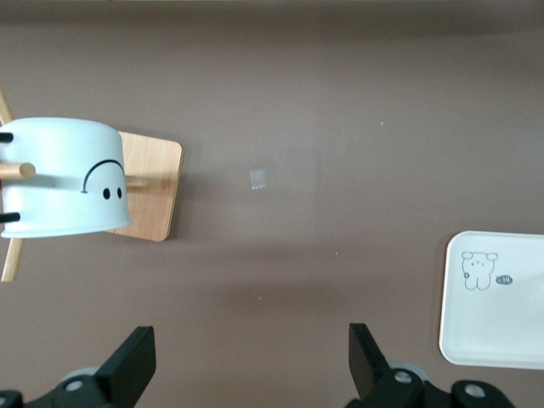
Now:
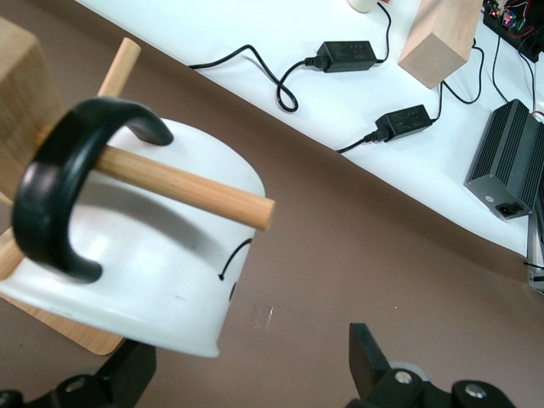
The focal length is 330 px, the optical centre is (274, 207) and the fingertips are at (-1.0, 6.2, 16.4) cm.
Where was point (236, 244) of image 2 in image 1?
[87, 170]
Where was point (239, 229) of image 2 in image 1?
[87, 161]
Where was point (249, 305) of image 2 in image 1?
[242, 172]
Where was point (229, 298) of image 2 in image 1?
[104, 198]
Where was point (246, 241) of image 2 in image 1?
[99, 164]
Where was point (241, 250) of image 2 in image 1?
[95, 171]
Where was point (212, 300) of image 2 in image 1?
[85, 205]
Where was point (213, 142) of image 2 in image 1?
[38, 123]
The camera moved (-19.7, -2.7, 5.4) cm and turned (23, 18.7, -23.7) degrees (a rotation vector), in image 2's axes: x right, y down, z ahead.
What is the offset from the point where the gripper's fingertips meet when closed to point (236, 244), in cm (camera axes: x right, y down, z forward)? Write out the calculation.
Match in image 1: (87, 170)
Lens distortion: small
Corrected for the turn = (87, 170) rotated by (-23, -18.7, 23.7) degrees = (-74, 190)
Shift in x = -74 − 236 = -310 px
Pixels from centre = -74 − 274 = -348 px
Depth = (focal length × move right − pixels from centre × move ahead) / shift = (330 × (-19.7) − (-348) × 5.4) / (-310) = (-6501 − (-1879.2)) / (-310) = -4621.8 / (-310) = 14.9 cm
Right of the camera = (x − centre x) × depth / focal length = (236 − 274) × 14.9 / 330 = -1.7 cm
Down from the camera = (y − centre y) × depth / focal length = (244 − 207) × 14.9 / 330 = 1.7 cm
Offset = (right, down, depth) − fingertips = (-1.7, 1.7, 14.9) − (-1.0, 6.2, 16.4) = (-0.7, -4.5, -1.5) cm
Between the fingers? no
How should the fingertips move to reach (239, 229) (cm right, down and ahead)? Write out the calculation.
Match in image 1: (87, 161)
Lens distortion: small
Corrected for the turn = (87, 161) rotated by (-23, -18.7, 23.7) degrees = (-66, 181)
Shift in x = -66 − 239 = -305 px
Pixels from centre = -66 − 274 = -340 px
Depth = (focal length × move right − pixels from centre × move ahead) / shift = (330 × (-19.7) − (-340) × 5.4) / (-305) = (-6501 − (-1836)) / (-305) = -4665 / (-305) = 15.3 cm
Right of the camera = (x − centre x) × depth / focal length = (239 − 274) × 15.3 / 330 = -1.6 cm
Down from the camera = (y − centre y) × depth / focal length = (229 − 207) × 15.3 / 330 = 1.0 cm
Offset = (right, down, depth) − fingertips = (-1.6, 1.0, 15.3) − (-1.0, 6.2, 16.4) = (-0.6, -5.2, -1.1) cm
Between the fingers? no
